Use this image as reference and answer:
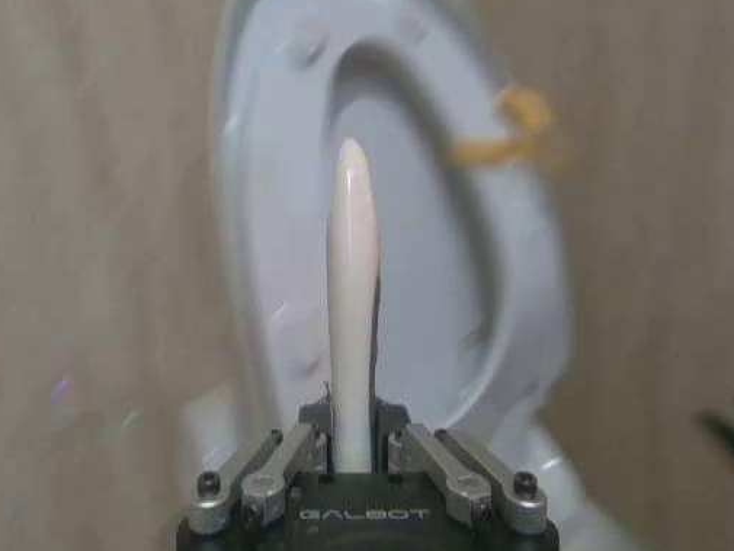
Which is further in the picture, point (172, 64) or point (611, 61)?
point (611, 61)

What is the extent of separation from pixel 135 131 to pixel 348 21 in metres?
0.290

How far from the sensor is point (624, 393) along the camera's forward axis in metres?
0.850

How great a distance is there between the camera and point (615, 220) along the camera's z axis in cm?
79.2

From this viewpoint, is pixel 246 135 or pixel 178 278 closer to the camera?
pixel 246 135

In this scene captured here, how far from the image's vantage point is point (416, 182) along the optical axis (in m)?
0.523

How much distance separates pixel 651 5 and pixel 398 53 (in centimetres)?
43.7

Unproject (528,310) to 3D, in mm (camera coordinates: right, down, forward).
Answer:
(172, 28, 517)

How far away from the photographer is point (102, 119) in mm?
531

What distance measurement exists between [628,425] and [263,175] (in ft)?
2.528

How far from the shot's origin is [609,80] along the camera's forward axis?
747mm

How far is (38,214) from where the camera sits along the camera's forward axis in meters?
0.497

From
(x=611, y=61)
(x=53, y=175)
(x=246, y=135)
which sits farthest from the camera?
(x=611, y=61)

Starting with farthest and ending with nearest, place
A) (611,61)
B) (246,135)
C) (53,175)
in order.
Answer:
(611,61) → (53,175) → (246,135)

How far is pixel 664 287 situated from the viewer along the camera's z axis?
760mm

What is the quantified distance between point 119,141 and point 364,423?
501mm

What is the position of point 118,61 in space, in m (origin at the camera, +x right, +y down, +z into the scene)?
(-0.298, -0.192, 0.538)

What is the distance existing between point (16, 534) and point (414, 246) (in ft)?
1.648

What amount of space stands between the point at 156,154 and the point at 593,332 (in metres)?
0.758

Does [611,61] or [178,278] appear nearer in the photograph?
[178,278]

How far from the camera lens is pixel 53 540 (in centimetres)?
51.4

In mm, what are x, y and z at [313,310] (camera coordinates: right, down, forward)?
(-45, 21, 385)

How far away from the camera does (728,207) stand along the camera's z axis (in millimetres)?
672
